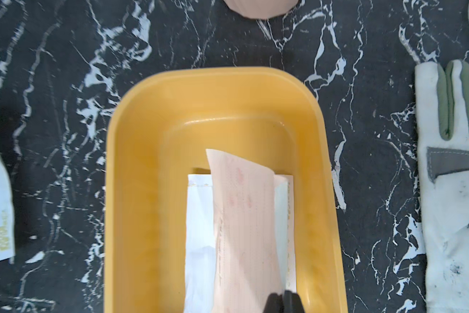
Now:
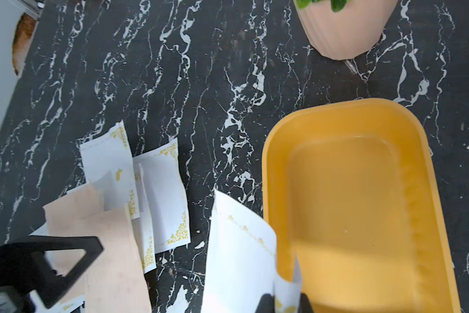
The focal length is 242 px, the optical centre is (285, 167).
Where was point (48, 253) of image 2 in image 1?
out of view
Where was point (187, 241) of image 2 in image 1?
[10, 254]
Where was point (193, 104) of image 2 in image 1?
[31, 45]
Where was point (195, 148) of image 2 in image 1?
[33, 112]
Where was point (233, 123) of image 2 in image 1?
[100, 80]
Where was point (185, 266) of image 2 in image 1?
[7, 291]
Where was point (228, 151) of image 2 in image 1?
[89, 120]
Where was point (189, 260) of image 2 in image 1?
[14, 281]
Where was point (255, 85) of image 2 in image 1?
[136, 31]
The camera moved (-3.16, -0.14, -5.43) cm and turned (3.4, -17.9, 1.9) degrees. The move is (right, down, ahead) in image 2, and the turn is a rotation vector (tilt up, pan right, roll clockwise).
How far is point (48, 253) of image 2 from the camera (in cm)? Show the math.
Same point in image 1: out of view, so can't triangulate
Estimated depth ≈ 22.3 cm
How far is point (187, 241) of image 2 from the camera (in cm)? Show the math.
Same point in image 1: (10, 254)
Lens distortion: small, but non-square pixels can throw off triangulation
Estimated depth ≈ 32.0 cm
